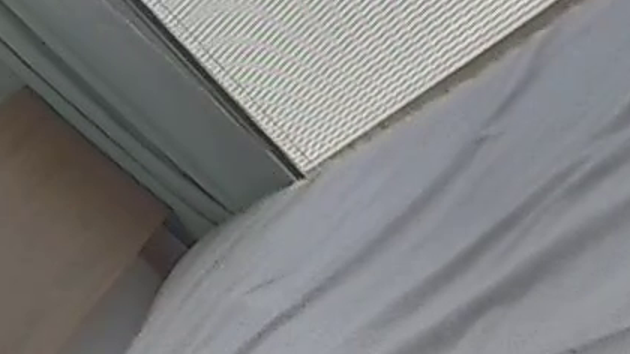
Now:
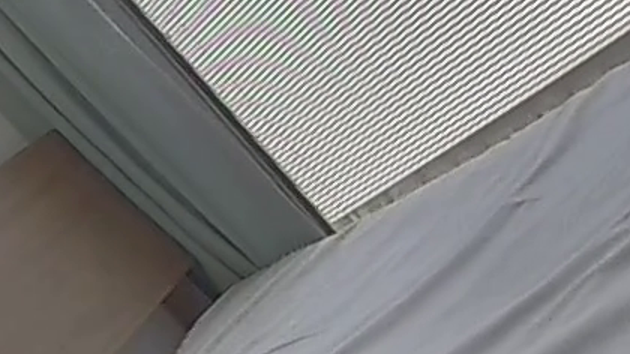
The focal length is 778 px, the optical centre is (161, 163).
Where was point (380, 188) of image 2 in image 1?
[350, 134]
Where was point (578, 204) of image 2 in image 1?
[539, 135]
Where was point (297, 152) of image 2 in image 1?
[268, 100]
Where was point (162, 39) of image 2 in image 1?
out of view
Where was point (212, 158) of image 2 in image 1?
[181, 107]
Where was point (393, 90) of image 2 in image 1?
[357, 34]
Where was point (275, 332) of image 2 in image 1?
[251, 272]
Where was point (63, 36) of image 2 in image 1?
out of view
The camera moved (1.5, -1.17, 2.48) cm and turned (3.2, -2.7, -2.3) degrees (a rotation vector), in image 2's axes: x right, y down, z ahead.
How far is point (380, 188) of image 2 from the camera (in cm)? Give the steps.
Match in image 1: (350, 134)
Lens distortion: small
Corrected for the turn = (350, 134) rotated by (-3.2, 2.7, 2.3) degrees = (389, 186)
Disparity in x = 389 - 380 = 9 px, too small to triangulate
Depth ≈ 135.9 cm
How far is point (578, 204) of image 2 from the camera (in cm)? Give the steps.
Match in image 1: (539, 135)
Lens distortion: too large to triangulate
Depth ≈ 71.7 cm
